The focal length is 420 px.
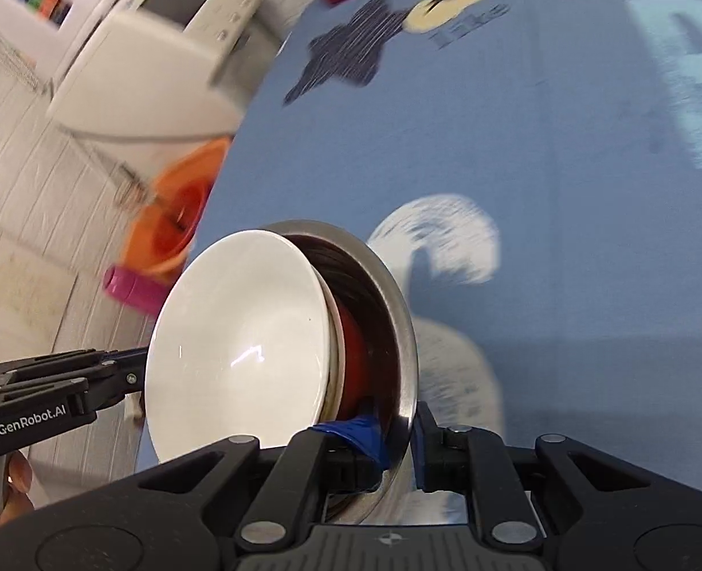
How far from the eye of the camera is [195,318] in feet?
0.607

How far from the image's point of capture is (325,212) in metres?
0.359

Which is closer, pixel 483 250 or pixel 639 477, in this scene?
pixel 639 477

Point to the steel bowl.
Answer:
(393,305)

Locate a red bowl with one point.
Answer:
(355,356)

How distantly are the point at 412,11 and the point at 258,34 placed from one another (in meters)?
0.443

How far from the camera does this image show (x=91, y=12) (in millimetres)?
514

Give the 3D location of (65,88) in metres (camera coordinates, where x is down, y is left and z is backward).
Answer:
(-0.399, 0.589, -0.654)

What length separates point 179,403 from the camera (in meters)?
0.181

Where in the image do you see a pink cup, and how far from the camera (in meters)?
(130,286), 0.661 meters

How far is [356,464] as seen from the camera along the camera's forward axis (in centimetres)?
8.9

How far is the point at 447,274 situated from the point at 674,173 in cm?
15.5

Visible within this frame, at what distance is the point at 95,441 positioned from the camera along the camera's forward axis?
2.722ft

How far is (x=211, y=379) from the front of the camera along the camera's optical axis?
18.5 cm

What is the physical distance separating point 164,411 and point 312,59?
50.0 centimetres

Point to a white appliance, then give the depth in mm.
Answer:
(163, 34), 549 mm

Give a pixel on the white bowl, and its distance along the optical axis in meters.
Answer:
[238,344], 0.186 meters

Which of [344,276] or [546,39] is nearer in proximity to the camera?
[344,276]

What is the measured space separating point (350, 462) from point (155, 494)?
4.3 centimetres

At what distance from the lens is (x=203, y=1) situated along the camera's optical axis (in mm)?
595

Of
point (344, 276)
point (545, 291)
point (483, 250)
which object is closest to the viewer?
point (344, 276)

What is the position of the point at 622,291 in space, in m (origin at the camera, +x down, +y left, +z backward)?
(0.002, -0.138, -0.186)
